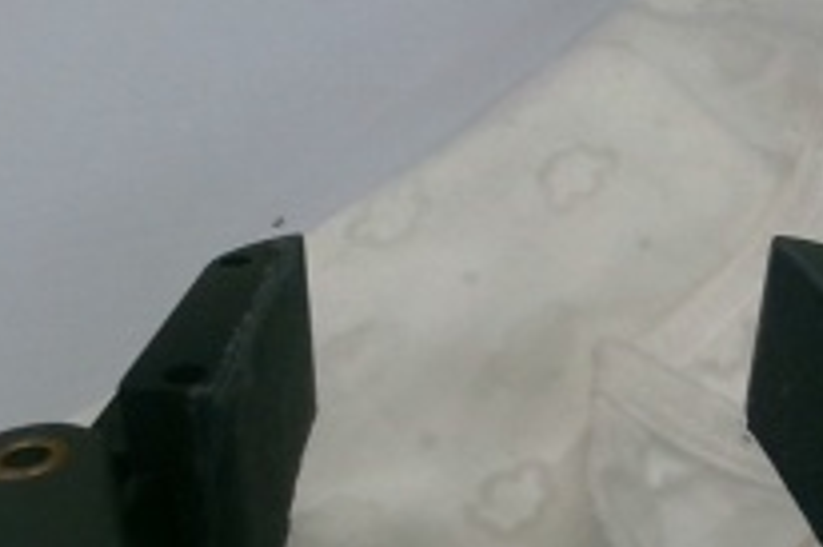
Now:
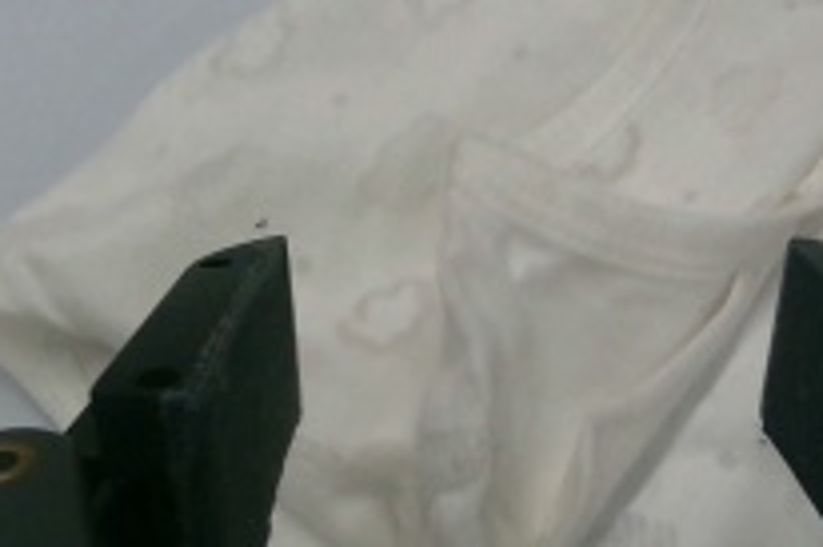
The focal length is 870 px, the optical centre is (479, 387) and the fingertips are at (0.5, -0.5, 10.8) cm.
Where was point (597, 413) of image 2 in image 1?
out of view
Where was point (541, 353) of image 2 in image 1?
out of view
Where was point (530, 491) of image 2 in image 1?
out of view
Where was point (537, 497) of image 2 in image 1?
out of view
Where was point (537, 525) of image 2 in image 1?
out of view
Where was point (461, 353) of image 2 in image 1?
out of view
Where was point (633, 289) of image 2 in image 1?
[758, 497]
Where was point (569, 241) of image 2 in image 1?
[703, 452]
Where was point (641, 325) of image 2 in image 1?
[764, 533]
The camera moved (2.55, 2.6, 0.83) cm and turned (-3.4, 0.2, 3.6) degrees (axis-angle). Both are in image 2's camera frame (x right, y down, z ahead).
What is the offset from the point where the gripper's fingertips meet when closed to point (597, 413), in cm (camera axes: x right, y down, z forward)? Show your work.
In image 1: out of view, so can't triangulate
Depth by eye ≈ 15.3 cm
Right of the camera = (x - centre x) × depth / focal length = (597 - 479) × 15.3 / 870 = 2.1 cm
Down from the camera = (y - centre y) × depth / focal length = (413 - 387) × 15.3 / 870 = 0.5 cm
Offset = (right, down, depth) - fingertips = (2.1, 0.5, 15.3) - (0.5, -0.5, 10.8) = (1.6, 1.0, 4.5) cm
Between the fingers? no
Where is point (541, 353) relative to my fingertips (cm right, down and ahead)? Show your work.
In image 1: out of view, so can't triangulate
Depth by eye ≈ 15.3 cm
Right of the camera = (x - centre x) × depth / focal length = (541 - 479) × 15.3 / 870 = 1.1 cm
Down from the camera = (y - centre y) × depth / focal length = (353 - 387) × 15.3 / 870 = -0.6 cm
Offset = (right, down, depth) - fingertips = (1.1, -0.6, 15.3) - (0.5, -0.5, 10.8) = (0.6, -0.1, 4.5) cm
Between the fingers? no
